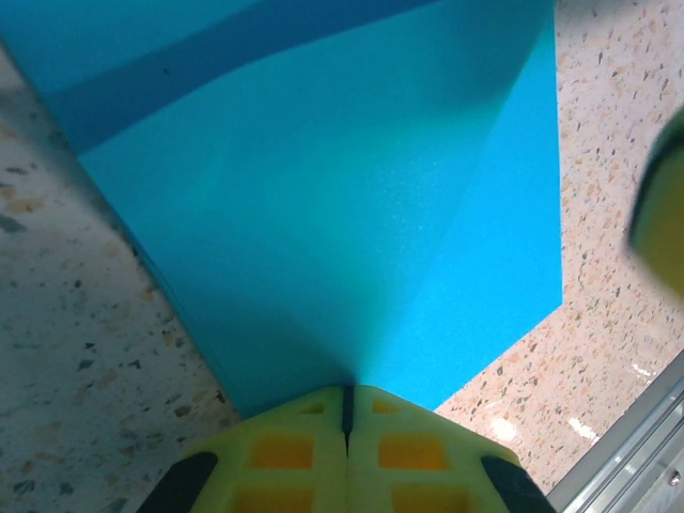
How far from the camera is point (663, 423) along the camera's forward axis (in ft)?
0.763

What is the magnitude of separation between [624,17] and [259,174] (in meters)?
0.104

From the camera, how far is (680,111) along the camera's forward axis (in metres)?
0.133

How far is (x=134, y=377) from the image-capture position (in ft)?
0.222

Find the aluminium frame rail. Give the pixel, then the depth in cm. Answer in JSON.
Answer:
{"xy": [631, 454], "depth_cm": 21.9}

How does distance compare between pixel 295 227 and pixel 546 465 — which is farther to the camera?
pixel 546 465

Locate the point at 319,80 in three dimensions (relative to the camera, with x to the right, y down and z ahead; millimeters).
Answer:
(-4, -29, 68)

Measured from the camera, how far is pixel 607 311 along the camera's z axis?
0.152m

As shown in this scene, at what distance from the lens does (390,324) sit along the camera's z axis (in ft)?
0.307

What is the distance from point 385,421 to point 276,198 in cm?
4.3

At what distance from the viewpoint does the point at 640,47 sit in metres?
0.112

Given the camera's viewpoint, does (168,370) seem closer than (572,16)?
Yes

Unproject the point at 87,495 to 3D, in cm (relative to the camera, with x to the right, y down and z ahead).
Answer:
(-4.3, 4.0, 7.0)

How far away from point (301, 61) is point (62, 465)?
75 millimetres

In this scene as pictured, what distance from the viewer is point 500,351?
12.2cm

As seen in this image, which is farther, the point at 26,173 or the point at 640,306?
the point at 640,306

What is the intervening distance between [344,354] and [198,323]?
0.033 metres

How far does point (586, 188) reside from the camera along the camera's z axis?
11.9 cm
